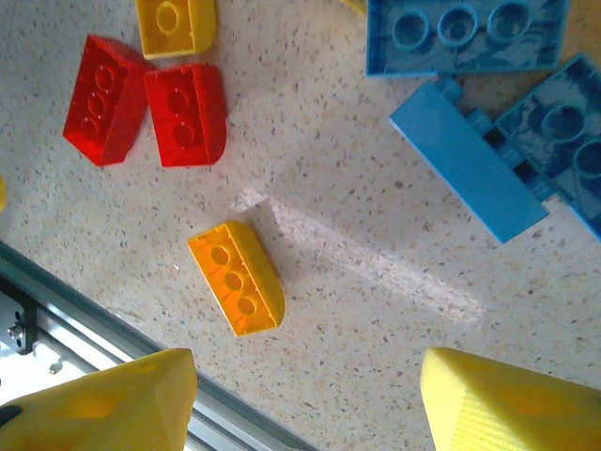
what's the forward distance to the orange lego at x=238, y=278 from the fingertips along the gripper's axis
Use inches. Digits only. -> 4.0
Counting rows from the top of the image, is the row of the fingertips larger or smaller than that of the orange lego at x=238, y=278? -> larger
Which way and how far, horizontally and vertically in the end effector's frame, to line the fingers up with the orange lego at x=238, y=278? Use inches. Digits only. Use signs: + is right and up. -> [-1.5, -1.6]
